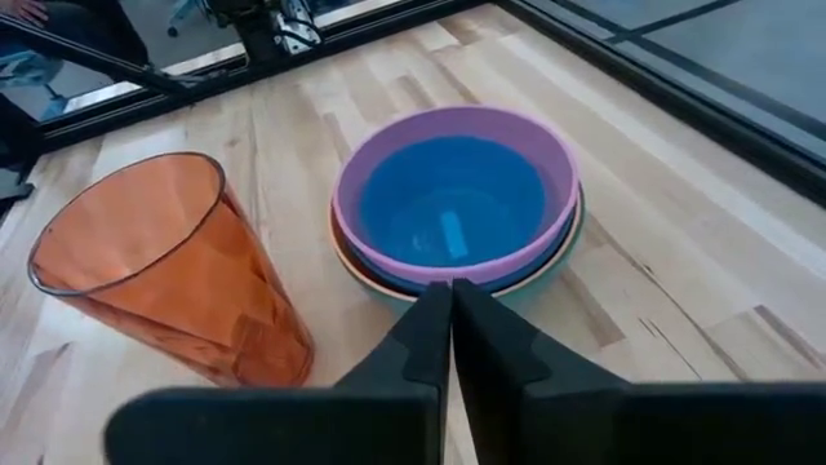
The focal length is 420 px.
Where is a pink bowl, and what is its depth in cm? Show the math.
Position in the image: (549, 169)
Endpoints: (331, 209), (582, 195)
Apparent size = √((582 − 331)² + (209 − 195)²) = 251 px
Real size ≈ 14.7 cm
Distance from the camera = focal length × real size / apparent size = 420 × 14.7 / 251 = 24.6 cm
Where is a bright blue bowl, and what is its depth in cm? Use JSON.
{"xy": [445, 209], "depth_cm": 32.1}
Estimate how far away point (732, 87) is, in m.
1.611
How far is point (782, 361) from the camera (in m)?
0.241
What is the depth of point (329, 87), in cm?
57.6
